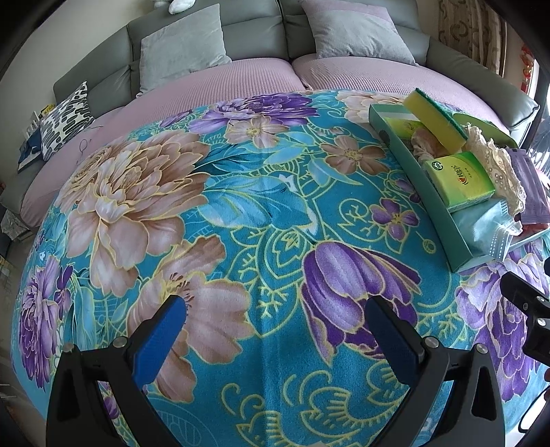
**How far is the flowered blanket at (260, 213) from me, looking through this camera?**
It's 7.1 inches away.

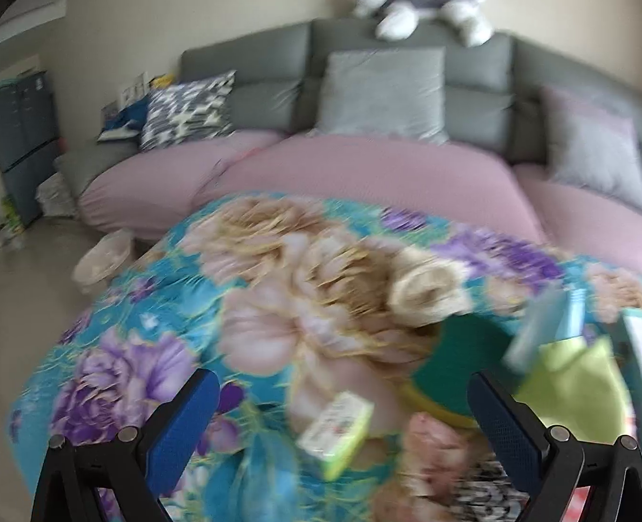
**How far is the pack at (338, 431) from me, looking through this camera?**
It's 5.7 inches away.

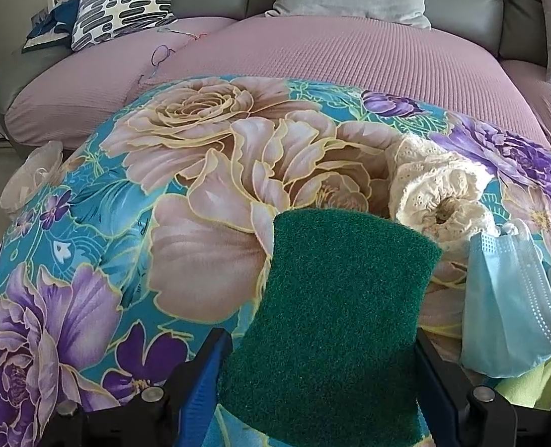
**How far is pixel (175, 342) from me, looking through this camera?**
It's 6.6 inches away.

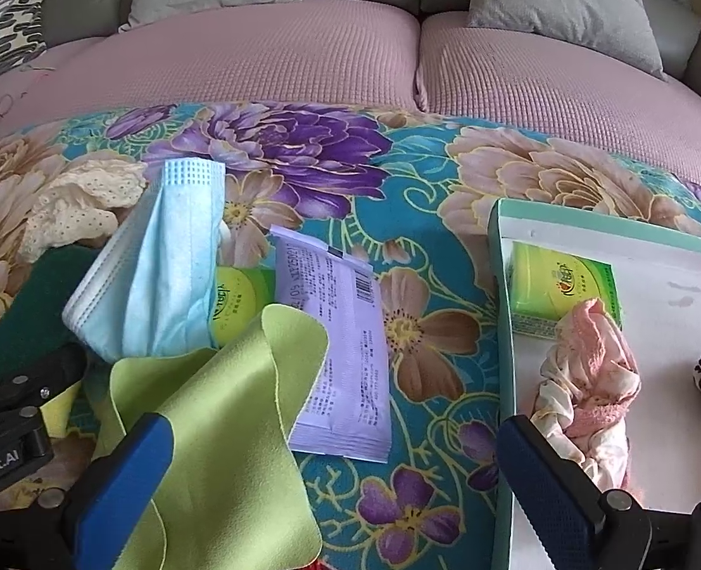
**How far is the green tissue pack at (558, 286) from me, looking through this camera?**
It's 7.0 inches away.

